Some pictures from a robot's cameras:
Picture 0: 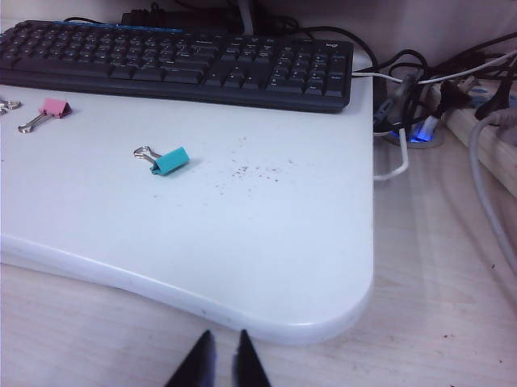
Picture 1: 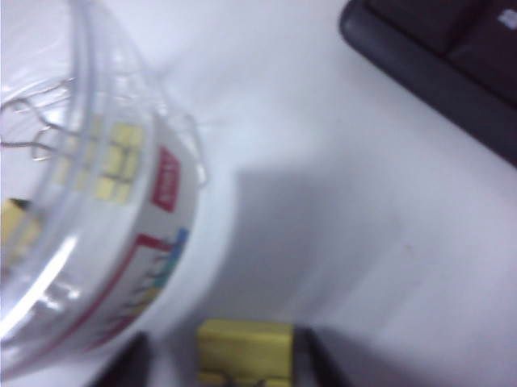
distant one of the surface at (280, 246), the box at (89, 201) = surface at (280, 246)
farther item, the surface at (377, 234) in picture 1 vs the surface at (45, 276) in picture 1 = surface at (377, 234) in picture 1
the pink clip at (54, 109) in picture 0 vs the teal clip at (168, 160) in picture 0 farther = pink clip
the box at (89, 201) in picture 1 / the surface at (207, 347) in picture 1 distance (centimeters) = 5.8
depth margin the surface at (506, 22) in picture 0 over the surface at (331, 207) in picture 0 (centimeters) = 22.9
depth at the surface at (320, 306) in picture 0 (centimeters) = 19.0
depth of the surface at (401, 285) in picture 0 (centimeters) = 27.2
